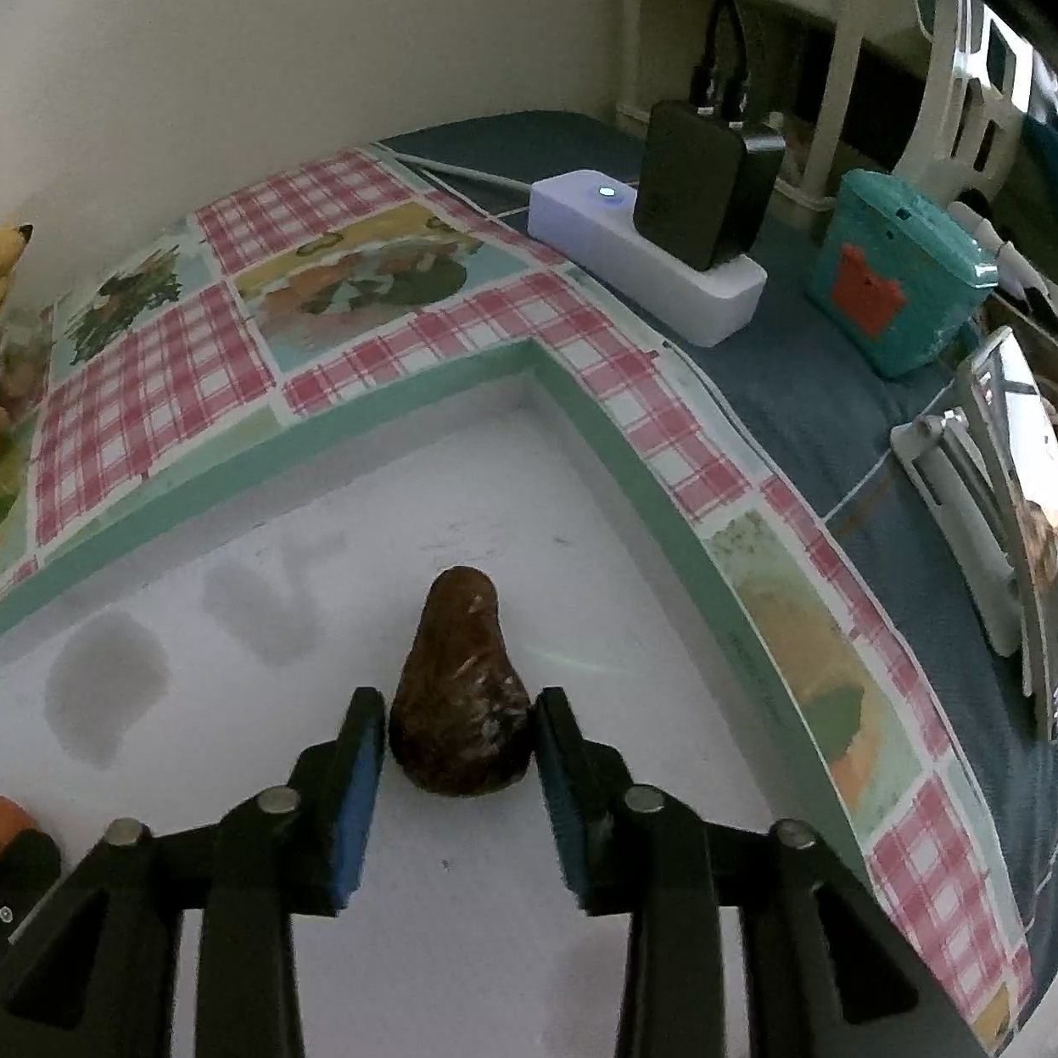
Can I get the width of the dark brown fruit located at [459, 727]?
about 2.6 cm
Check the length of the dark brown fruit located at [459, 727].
about 5.4 cm
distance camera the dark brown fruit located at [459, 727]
about 10.5 cm
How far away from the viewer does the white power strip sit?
about 19.0 cm
